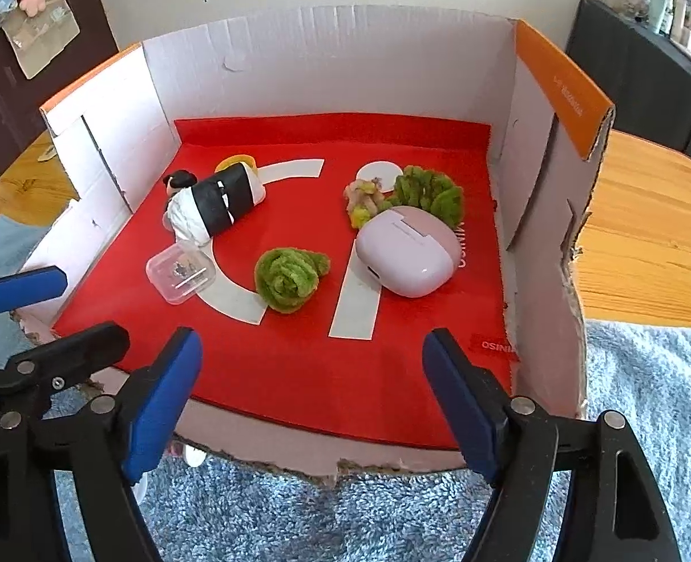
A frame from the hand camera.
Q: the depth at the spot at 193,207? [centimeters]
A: 19 cm.
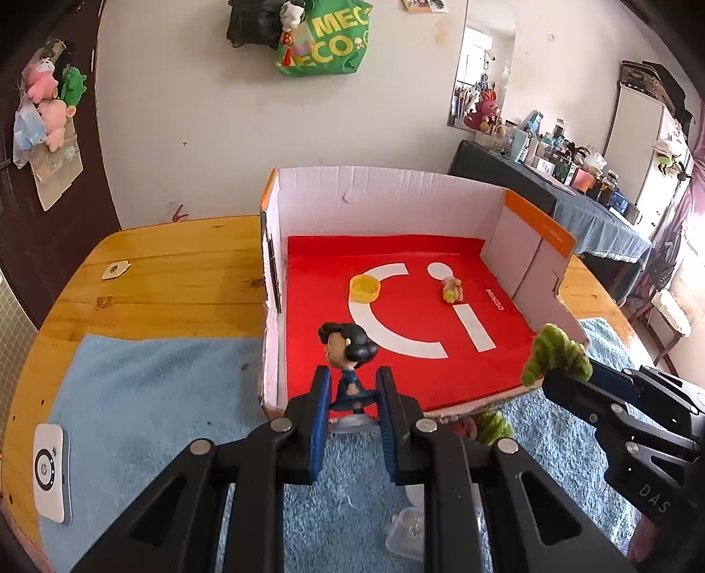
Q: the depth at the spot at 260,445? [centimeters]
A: 7 cm.
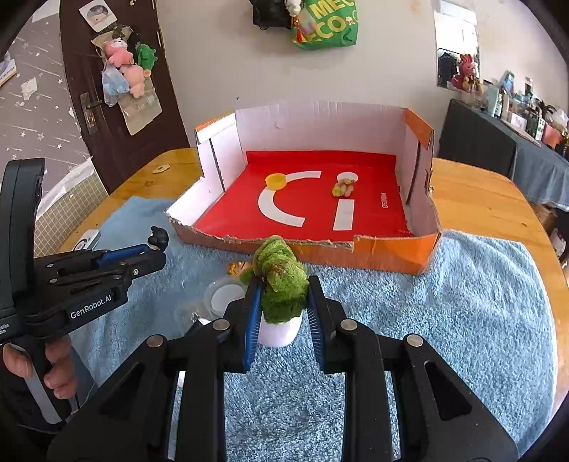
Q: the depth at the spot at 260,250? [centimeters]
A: 12 cm.
